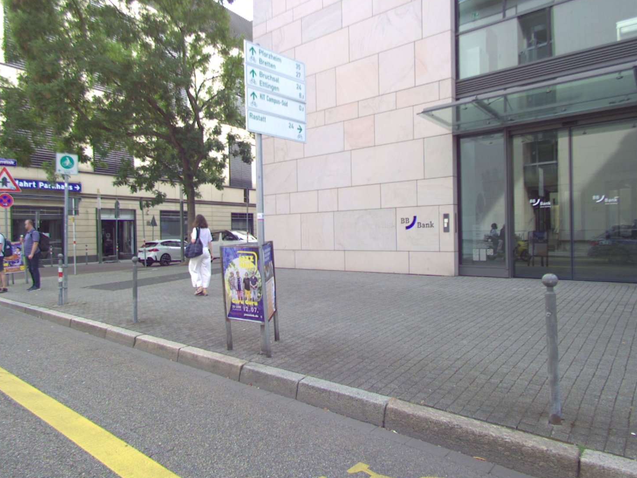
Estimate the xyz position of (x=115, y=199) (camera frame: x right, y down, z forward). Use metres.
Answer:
(-13.73, -2.60, 28.56)

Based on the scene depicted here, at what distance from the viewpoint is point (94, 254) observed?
27.2m

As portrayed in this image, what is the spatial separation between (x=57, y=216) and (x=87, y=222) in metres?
1.86

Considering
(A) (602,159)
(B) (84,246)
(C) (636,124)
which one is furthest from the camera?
(B) (84,246)

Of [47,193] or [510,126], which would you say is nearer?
[510,126]

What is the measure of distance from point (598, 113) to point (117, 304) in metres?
10.3

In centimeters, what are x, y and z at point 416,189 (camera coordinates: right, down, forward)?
(247, -122, 1121)

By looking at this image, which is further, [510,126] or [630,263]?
[510,126]

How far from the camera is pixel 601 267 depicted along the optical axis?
9.37m

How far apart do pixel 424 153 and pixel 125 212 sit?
24.3m

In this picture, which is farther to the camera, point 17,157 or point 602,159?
point 602,159

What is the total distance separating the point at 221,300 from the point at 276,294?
3374mm

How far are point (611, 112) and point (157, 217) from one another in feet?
93.5

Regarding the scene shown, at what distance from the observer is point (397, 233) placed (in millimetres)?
11580

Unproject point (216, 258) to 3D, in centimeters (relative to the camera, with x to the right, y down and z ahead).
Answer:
(-215, 39, 902)

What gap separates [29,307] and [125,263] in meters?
20.7

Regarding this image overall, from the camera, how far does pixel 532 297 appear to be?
25.2ft

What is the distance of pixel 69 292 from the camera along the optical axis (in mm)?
10474

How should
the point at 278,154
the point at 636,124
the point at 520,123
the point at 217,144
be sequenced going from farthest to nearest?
the point at 217,144 > the point at 278,154 > the point at 636,124 > the point at 520,123

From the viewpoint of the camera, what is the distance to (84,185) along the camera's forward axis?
87.5 ft

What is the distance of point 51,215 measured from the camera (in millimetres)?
25078

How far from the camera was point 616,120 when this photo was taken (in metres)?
9.10

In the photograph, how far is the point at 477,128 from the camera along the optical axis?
10267 millimetres
